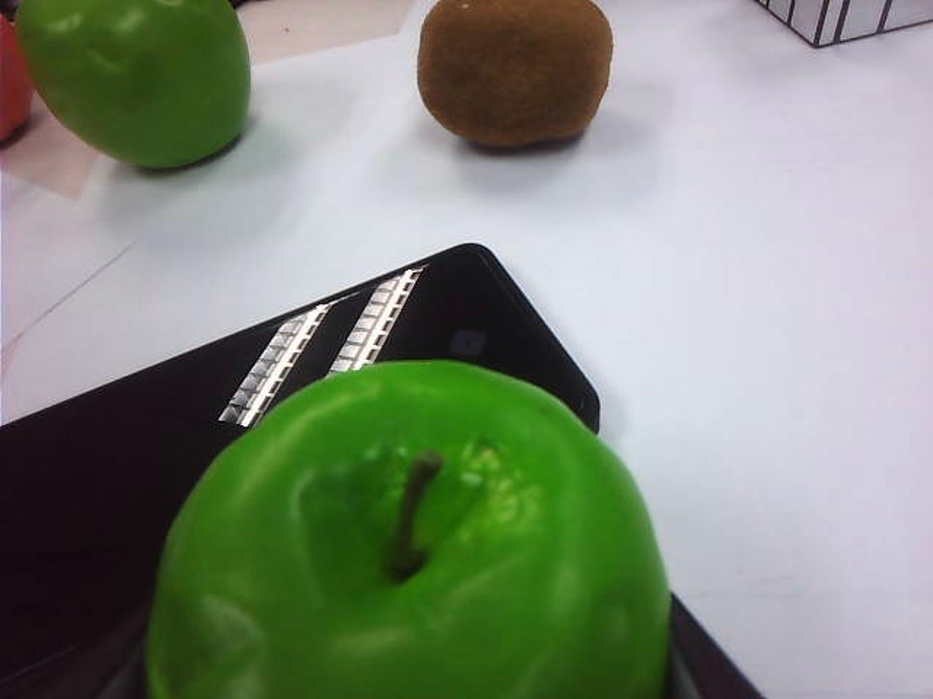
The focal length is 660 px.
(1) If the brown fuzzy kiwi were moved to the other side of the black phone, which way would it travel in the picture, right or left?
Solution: left
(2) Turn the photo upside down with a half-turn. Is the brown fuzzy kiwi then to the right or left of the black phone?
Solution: left
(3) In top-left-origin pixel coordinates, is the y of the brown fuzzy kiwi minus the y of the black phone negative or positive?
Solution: negative
